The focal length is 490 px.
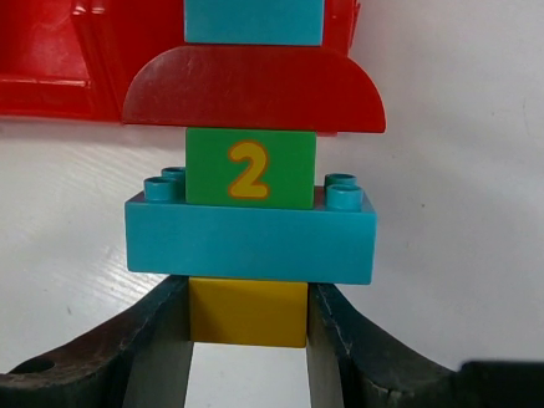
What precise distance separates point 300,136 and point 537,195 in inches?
8.58

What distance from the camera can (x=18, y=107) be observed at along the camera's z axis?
0.901 feet

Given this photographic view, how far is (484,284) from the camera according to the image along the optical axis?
27.4cm

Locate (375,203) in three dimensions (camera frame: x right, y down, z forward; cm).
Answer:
(6.0, 0.0, 28.3)

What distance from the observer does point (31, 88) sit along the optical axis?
0.265 m

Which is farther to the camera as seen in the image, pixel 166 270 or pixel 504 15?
pixel 504 15

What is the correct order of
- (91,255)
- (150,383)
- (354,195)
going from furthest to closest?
(91,255)
(354,195)
(150,383)

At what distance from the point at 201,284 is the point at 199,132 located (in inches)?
1.52

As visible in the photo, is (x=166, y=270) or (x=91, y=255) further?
(x=91, y=255)

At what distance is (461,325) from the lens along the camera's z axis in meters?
0.273

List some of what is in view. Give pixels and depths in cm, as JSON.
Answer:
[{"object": "yellow brick", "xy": [248, 312], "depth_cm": 12.5}]

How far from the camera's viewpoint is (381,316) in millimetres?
278

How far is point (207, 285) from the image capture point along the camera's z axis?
12.4cm

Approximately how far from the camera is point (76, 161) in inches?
11.99

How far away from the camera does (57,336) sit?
0.973 feet

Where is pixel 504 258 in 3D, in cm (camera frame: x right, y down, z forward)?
(13.1, 3.1, 27.4)

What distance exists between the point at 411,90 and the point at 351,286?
119mm

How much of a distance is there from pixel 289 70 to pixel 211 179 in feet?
0.101
